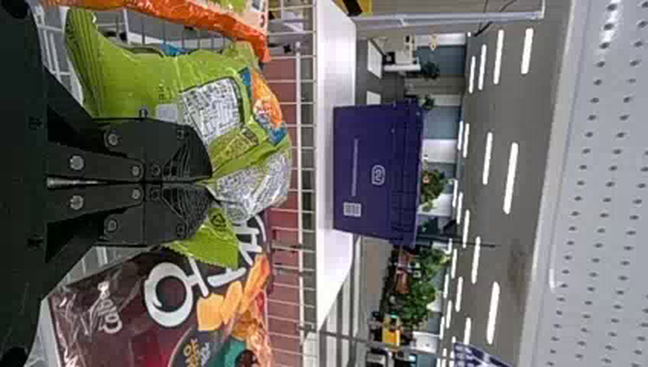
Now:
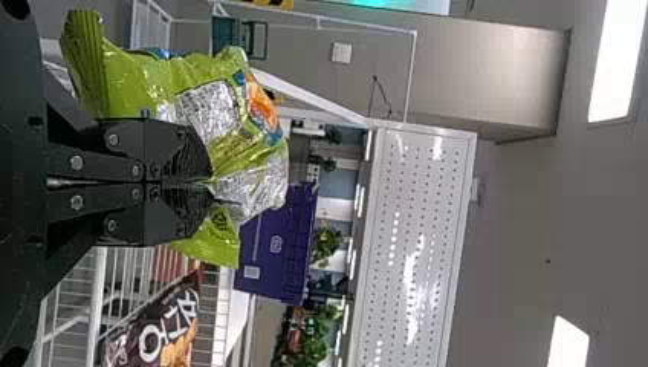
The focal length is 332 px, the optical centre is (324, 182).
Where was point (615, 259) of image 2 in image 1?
out of view
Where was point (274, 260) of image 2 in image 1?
[377, 194]
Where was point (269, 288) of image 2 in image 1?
[374, 227]
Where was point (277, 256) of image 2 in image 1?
[381, 188]
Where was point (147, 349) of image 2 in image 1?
[164, 305]
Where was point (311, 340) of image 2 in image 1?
[418, 283]
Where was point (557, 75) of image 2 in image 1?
out of view
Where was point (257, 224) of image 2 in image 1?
[354, 152]
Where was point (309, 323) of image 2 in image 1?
[415, 267]
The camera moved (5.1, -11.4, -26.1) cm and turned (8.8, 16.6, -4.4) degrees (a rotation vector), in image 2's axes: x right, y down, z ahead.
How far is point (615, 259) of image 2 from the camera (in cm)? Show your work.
Match in image 1: out of view, so can't triangulate
Estimated depth ≈ 168.4 cm
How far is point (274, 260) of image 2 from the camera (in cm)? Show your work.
Match in image 1: (377, 194)
Lens distortion: small
With the camera's turn undone = (377, 194) rotated by (-8.8, -16.6, 4.4) degrees = (277, 246)
Parallax in y = 246 - 260 = -14 px
Pixels from centre = 246 - 182 = 64 px
Depth = (focal length × move down - pixels from centre × move ahead) / parallax = (332 × (-11.4) - 64 × (-26.1)) / (-14) = (-3784.8 - (-1670.4)) / (-14) = -2114.4 / (-14) = 151.0 cm
